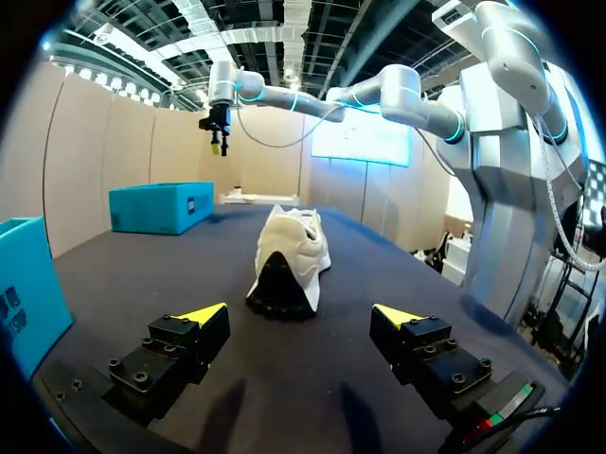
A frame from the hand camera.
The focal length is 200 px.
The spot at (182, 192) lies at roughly 0.50 meters from the camera.
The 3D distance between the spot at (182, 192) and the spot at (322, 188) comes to 2.02 meters.
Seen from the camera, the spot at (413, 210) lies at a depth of 2.40 meters.
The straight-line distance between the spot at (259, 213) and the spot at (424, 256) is 2.32 meters.
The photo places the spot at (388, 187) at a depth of 2.28 meters.
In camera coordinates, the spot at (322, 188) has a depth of 2.39 meters.
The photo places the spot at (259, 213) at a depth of 0.89 meters.
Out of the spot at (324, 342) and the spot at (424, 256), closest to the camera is the spot at (324, 342).
